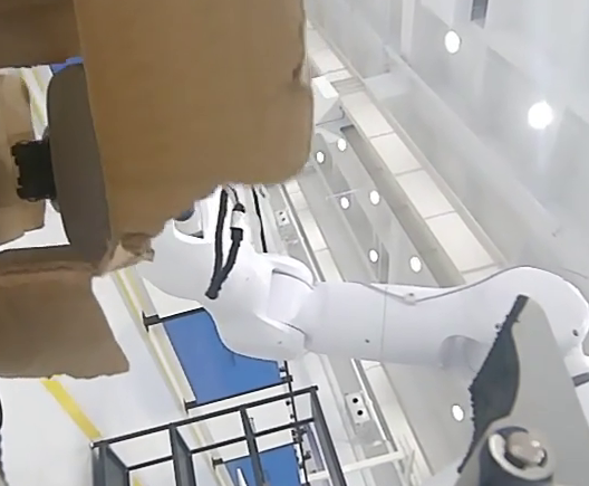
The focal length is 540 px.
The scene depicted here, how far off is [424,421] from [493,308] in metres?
5.389

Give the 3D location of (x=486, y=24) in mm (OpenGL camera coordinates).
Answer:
(1791, 2040, -5280)

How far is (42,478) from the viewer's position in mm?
1787

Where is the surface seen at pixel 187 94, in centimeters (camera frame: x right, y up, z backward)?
(-1.8, 2.5, -8.8)

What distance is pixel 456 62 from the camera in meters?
5.760

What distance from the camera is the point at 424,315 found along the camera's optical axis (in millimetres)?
572

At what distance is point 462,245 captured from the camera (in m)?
5.843

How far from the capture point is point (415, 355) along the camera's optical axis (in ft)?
1.895

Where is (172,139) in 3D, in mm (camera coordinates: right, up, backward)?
(-21, 18, -91)

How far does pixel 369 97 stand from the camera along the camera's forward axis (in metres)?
7.019

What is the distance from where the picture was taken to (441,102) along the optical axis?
6.041m

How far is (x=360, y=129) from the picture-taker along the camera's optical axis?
6868 millimetres

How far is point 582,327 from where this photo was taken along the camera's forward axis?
1.861 feet
